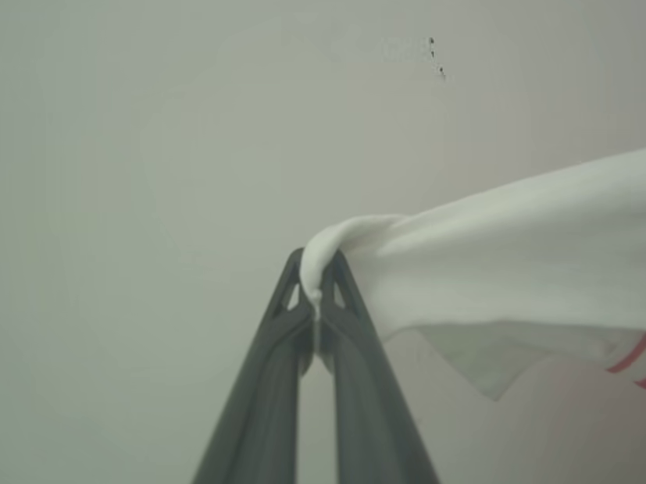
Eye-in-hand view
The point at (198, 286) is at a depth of 0.433 m.
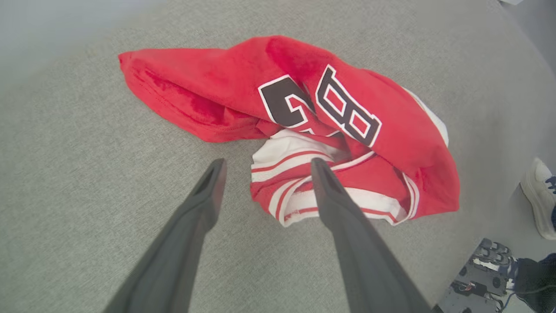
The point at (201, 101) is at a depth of 0.208 m.
